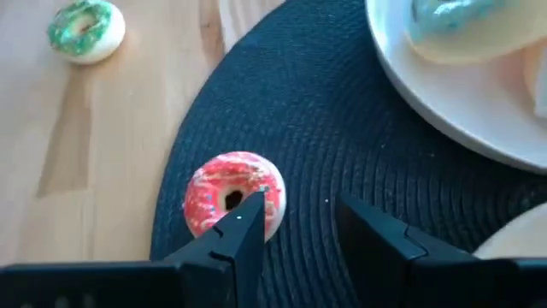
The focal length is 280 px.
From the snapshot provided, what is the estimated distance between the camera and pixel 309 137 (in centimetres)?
15.6

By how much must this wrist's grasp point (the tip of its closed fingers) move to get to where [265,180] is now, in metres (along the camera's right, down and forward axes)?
(-0.017, -0.006, 0.022)

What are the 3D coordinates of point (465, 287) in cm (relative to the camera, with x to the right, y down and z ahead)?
(2.9, 2.1, 4.3)

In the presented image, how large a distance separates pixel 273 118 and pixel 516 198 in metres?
0.13

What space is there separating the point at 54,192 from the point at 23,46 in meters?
0.13

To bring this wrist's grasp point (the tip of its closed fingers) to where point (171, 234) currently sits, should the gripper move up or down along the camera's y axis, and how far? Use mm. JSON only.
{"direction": "down", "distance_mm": 24}

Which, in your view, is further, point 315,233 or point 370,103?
point 370,103

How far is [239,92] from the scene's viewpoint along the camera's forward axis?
0.17 metres

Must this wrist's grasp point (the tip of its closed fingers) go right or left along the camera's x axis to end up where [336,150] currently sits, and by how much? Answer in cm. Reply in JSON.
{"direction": "right", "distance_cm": 2.1}

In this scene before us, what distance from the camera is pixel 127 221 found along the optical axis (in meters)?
0.15

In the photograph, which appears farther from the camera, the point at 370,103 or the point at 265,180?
the point at 370,103

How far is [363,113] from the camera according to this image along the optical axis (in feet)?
0.52

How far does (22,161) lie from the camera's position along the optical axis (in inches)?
6.82

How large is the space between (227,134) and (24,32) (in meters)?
0.20

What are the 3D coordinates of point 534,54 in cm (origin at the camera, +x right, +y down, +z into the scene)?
(11.7, -4.6, 12.5)

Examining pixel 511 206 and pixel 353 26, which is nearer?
pixel 511 206

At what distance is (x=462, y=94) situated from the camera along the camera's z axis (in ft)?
0.48

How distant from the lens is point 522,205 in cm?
13.0

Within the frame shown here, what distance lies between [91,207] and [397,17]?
20.5cm

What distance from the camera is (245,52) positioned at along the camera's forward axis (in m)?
0.18

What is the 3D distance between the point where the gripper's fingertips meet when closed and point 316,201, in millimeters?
35

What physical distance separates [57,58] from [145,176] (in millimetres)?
130

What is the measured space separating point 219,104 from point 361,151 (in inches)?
3.52

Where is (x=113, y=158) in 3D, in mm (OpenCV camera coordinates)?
(-100, 3, 166)

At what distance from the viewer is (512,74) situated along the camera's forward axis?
13.9 centimetres

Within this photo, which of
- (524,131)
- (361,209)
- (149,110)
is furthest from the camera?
(149,110)

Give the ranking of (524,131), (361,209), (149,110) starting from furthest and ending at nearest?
1. (149,110)
2. (524,131)
3. (361,209)
